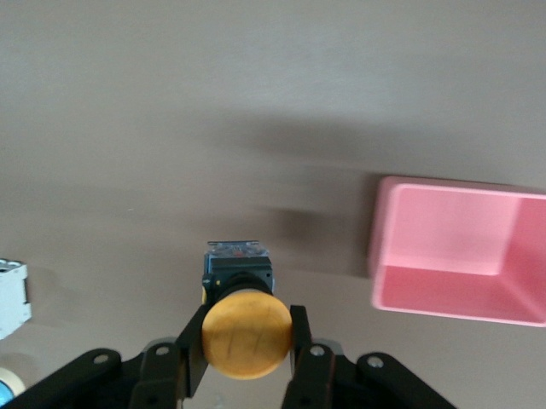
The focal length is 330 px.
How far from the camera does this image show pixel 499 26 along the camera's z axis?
269mm

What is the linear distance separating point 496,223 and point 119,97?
0.382 m

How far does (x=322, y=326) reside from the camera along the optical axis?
0.364 metres

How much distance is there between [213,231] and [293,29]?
0.672 feet

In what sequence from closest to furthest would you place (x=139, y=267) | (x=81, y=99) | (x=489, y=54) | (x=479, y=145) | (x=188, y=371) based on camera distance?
(x=188, y=371) → (x=489, y=54) → (x=479, y=145) → (x=81, y=99) → (x=139, y=267)

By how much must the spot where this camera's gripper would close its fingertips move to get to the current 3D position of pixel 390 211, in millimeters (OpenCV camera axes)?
(105, -55, 106)

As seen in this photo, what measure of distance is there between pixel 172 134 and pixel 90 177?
10.2 cm

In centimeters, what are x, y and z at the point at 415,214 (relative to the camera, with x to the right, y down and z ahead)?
(13.5, 0.8, 31.8)

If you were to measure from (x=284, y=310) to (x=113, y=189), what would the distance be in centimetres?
27.2

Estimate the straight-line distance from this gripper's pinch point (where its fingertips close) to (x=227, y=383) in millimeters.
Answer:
286

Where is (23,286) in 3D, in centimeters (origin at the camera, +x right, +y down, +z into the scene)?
(-29.2, 9.4, 37.9)

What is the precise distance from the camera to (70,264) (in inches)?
14.58

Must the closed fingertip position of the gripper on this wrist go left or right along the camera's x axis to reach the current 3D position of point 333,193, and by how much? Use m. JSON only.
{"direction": "right", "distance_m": 0.067}

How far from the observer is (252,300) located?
0.441ft

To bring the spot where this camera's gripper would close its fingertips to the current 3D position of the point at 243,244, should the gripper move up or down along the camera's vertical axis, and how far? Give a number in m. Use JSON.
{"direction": "up", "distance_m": 0.036}

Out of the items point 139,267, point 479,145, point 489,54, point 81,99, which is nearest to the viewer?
point 489,54

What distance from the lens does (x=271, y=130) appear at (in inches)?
12.17

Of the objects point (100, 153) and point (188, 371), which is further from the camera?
point (100, 153)

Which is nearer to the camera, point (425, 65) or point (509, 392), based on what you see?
point (425, 65)

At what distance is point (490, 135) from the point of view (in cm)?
29.3

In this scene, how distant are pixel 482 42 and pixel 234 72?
0.212 meters

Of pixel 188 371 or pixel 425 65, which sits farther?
pixel 425 65

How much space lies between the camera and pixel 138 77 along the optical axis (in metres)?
0.306

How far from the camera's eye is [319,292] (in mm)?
352

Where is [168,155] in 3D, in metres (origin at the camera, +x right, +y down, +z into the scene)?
(-0.105, -0.050, 0.325)

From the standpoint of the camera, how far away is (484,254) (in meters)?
0.325

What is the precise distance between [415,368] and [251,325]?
0.320m
